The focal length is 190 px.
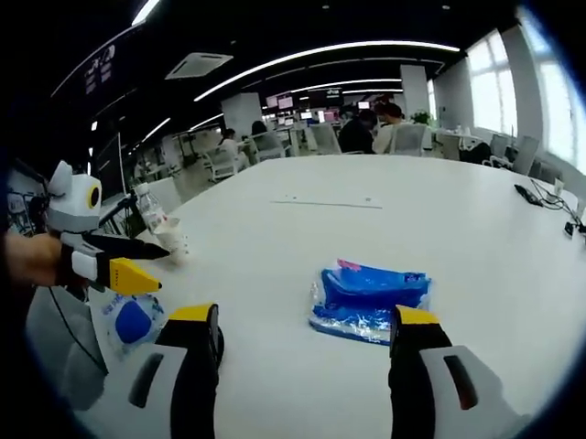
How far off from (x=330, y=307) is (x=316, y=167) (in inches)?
26.98

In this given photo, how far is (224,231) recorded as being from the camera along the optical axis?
0.434 meters

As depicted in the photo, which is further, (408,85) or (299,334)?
(408,85)

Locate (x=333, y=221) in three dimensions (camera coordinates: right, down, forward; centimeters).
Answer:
(6.7, -0.3, 39.6)

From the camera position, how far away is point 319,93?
2.777 meters

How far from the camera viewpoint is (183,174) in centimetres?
464.8

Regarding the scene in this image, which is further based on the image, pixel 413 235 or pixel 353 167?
pixel 353 167

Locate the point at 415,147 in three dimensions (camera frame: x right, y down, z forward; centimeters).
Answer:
(122.5, -81.4, 170.4)

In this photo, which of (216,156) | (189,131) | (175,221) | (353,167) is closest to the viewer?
(175,221)

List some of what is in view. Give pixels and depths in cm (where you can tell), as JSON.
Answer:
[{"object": "crumpled blue packet", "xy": [368, 300], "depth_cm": 19.6}, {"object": "white table", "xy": [476, 229]}]

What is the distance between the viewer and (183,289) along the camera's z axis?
0.277 metres

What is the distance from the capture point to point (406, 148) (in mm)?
1708

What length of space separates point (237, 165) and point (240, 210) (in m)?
2.506

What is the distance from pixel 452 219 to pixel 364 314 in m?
0.305

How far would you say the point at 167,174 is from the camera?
4.383 m

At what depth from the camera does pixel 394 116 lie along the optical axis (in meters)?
1.590

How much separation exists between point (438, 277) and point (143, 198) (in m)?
0.566

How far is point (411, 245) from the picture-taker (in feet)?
0.938
